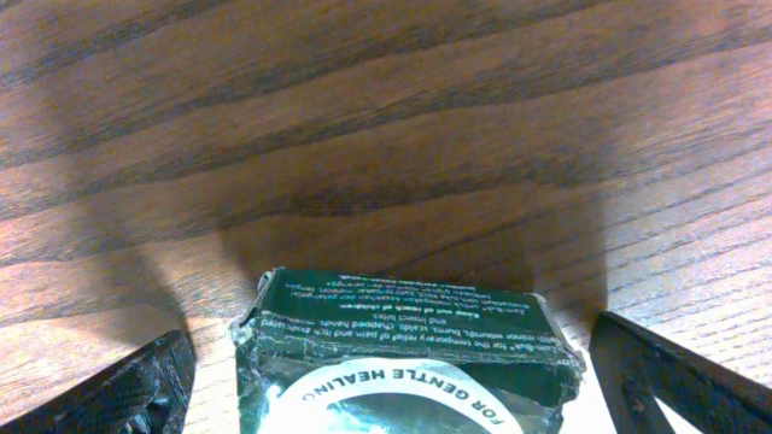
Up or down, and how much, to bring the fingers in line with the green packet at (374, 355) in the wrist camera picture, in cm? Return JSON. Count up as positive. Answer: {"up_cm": 2.1}
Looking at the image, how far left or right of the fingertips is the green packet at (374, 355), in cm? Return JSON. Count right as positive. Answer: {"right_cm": -0.1}
